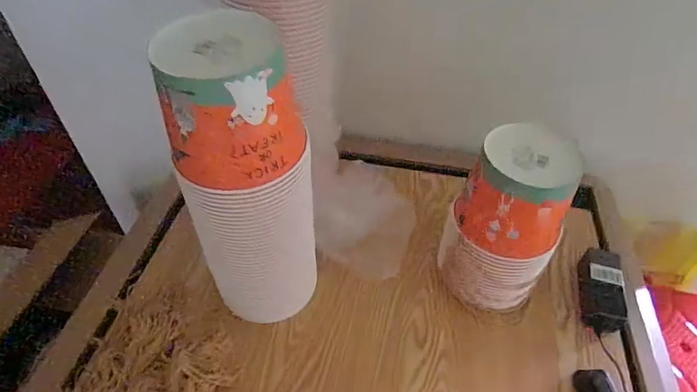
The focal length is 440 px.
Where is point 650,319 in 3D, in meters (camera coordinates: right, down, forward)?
(0.493, 0.202, 0.719)

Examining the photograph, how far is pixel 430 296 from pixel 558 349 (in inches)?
7.94

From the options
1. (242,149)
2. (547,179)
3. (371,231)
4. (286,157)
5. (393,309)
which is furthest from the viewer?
(371,231)

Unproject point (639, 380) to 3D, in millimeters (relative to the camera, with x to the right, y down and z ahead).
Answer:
(428, 271, 648)

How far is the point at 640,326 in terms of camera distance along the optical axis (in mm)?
708

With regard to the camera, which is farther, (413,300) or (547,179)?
(413,300)

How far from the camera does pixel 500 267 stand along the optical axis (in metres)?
0.684

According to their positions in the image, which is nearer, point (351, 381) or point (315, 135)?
point (351, 381)

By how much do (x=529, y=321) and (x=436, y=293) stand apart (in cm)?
14.7

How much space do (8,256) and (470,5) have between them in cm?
109.5

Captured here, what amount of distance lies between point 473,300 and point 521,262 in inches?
3.69

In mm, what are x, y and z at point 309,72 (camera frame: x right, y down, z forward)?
(-65, -207, 736)

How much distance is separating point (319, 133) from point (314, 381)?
397mm

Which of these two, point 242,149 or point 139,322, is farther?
point 139,322

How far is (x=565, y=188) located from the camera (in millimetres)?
558

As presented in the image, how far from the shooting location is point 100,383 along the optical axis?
0.564m

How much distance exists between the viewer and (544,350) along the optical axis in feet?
2.176

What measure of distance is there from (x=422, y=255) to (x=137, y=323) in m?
0.463

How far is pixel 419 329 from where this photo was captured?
67.8cm

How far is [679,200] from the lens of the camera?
1207 millimetres

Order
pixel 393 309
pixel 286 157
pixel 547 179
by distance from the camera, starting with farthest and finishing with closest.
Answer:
pixel 393 309 > pixel 547 179 > pixel 286 157

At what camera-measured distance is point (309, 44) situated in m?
0.724

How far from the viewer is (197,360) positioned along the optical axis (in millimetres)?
619
